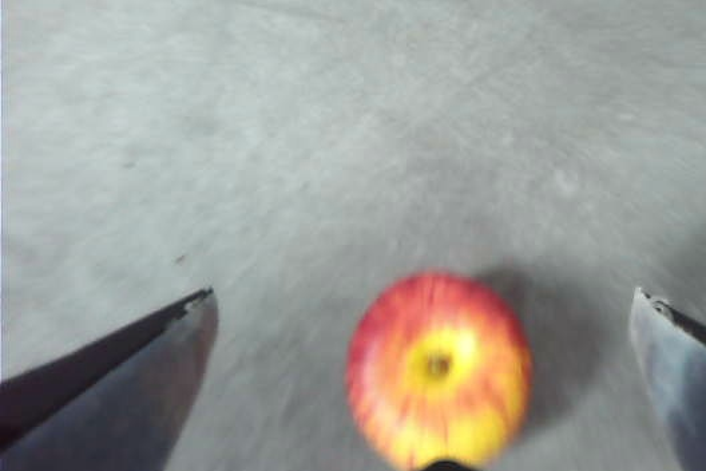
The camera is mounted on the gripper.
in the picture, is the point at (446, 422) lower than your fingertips yes
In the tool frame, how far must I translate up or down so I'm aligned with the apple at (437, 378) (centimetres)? 6 centimeters down
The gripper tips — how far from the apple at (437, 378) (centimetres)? 8 centimeters
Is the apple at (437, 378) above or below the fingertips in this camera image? below
